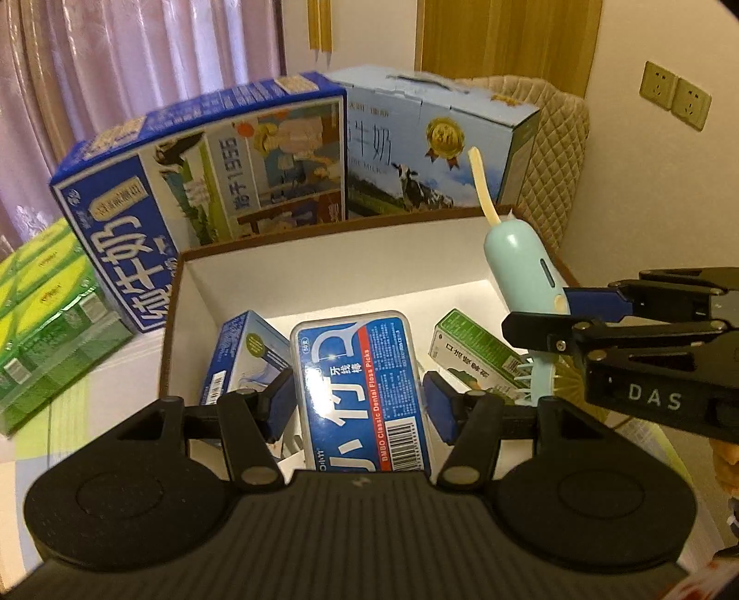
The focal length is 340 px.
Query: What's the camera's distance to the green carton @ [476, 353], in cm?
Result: approx. 29.0 cm
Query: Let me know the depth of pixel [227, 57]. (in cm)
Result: approx. 91.7 cm
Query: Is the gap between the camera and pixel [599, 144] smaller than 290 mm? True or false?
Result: false
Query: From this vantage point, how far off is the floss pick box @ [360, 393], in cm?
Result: approx. 13.8 cm
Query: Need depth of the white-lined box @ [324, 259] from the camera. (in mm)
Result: approx. 335 mm
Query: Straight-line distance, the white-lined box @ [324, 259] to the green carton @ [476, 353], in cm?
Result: approx. 17.0 cm
